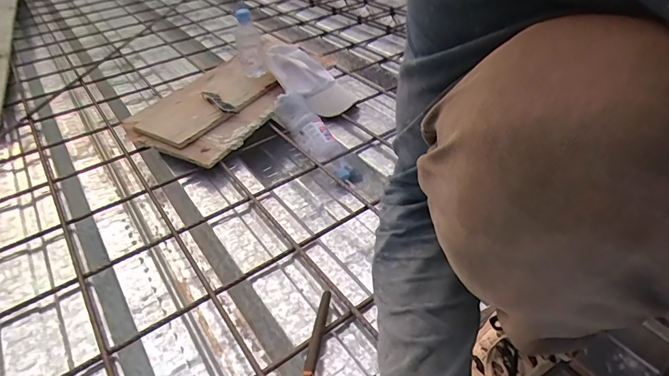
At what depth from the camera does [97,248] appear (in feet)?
2.47

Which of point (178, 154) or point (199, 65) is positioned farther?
point (199, 65)

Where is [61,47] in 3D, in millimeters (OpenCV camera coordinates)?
(-1157, -597, 1731)

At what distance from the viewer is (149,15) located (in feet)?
6.57

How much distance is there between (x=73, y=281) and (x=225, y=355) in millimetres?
271

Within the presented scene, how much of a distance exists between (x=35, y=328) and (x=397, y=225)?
1.844 feet

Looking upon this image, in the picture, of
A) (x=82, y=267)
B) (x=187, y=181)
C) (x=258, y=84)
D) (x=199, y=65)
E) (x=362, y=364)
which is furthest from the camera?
(x=199, y=65)

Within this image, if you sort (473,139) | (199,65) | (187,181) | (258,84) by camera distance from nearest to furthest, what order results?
(473,139) → (187,181) → (258,84) → (199,65)

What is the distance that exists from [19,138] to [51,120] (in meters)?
0.09

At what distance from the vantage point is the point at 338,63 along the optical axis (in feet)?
3.95

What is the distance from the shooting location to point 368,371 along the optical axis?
0.51 meters

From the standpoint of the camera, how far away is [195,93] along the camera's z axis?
1011mm

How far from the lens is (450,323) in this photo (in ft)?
1.08

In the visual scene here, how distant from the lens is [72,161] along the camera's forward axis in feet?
3.50

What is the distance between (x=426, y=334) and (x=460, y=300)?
40 millimetres

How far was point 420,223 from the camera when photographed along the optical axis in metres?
0.35

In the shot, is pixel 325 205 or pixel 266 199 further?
pixel 325 205

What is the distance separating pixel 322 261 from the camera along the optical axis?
0.65 meters

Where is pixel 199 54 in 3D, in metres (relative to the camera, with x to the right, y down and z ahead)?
(-0.475, -0.470, 1.441)

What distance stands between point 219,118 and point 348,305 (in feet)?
1.85

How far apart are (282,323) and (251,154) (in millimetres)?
440

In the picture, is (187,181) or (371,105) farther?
(371,105)

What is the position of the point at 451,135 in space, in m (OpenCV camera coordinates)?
(0.050, -0.023, 0.174)
